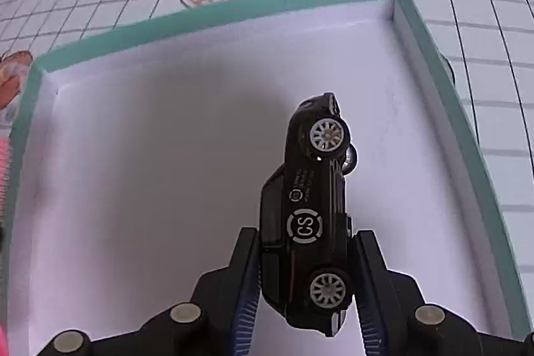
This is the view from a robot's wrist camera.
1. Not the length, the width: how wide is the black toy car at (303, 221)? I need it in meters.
approx. 0.024 meters
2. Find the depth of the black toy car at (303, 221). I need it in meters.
approx. 0.104 meters
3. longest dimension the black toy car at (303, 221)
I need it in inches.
approx. 2.6 inches
